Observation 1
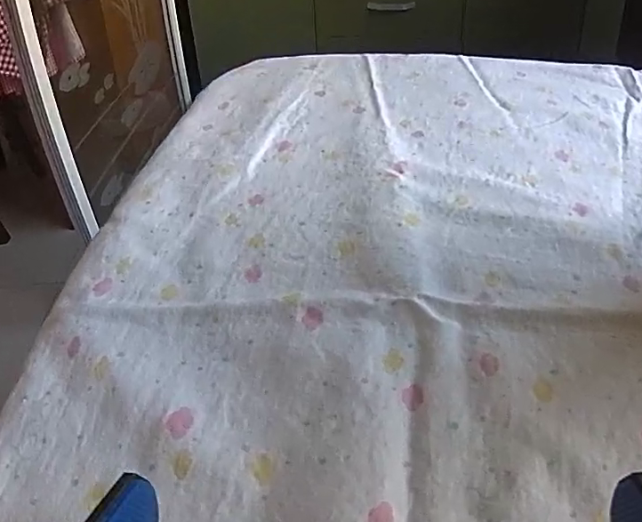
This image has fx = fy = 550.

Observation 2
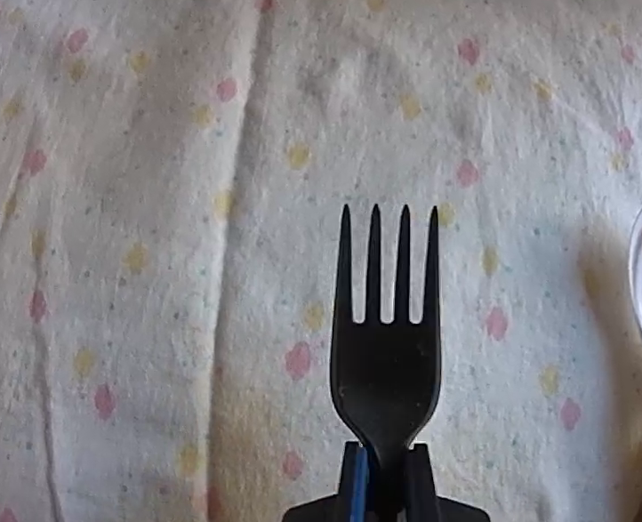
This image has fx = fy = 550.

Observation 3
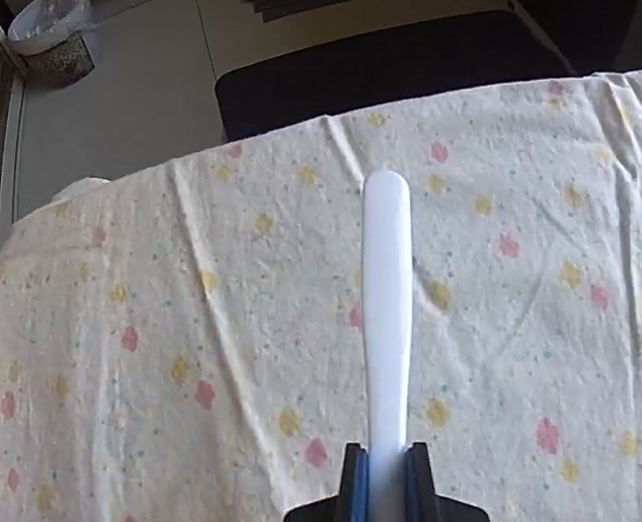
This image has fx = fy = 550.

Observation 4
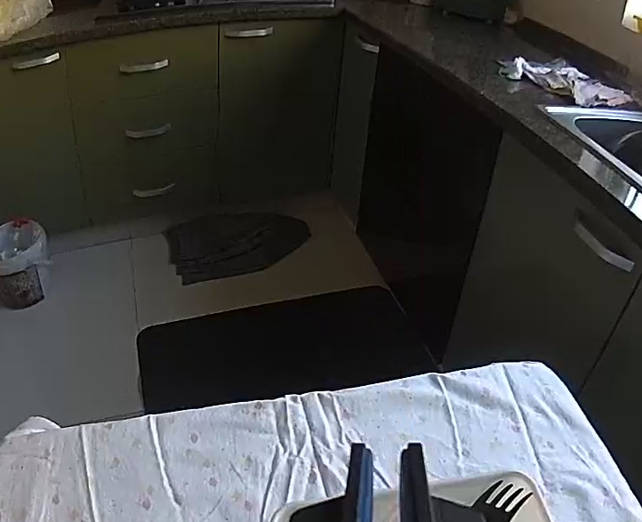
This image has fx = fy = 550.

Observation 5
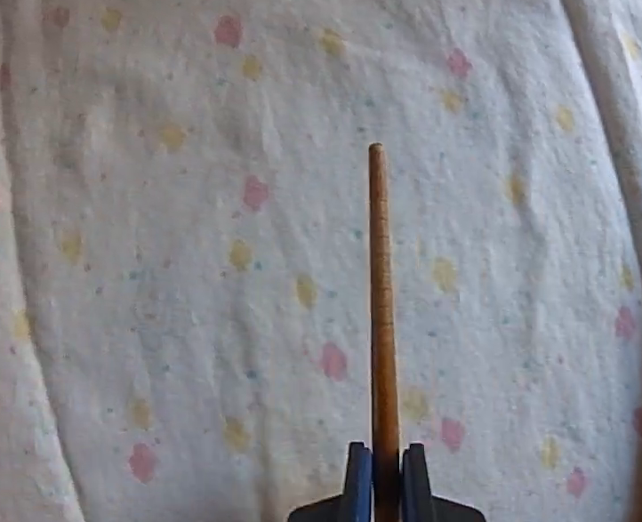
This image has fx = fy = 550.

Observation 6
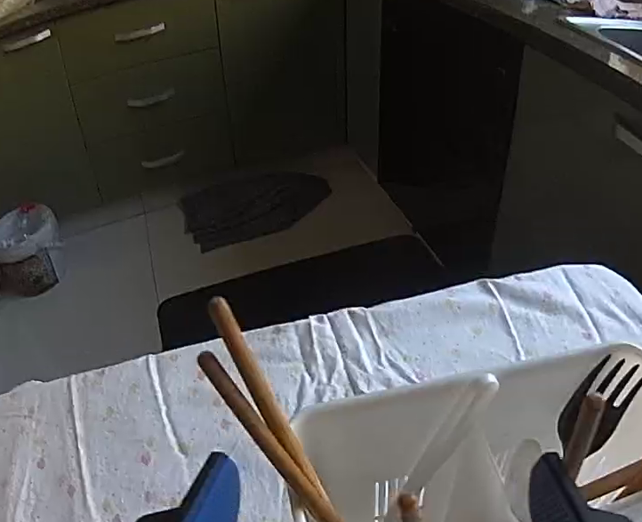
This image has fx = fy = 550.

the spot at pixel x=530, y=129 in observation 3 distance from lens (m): 0.217
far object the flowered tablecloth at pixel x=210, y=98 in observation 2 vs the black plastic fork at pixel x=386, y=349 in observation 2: flowered tablecloth
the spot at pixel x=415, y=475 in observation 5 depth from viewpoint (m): 0.100
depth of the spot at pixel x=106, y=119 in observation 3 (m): 1.270
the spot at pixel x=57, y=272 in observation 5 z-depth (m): 0.143
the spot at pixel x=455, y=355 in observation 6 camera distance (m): 0.392
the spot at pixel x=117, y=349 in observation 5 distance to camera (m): 0.141
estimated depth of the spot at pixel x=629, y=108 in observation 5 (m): 0.145
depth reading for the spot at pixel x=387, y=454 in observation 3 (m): 0.118
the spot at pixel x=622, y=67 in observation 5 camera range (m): 0.146
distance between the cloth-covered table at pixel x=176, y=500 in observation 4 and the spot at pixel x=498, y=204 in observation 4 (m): 0.825
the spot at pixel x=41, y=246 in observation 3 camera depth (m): 0.219
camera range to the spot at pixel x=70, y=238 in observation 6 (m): 1.785
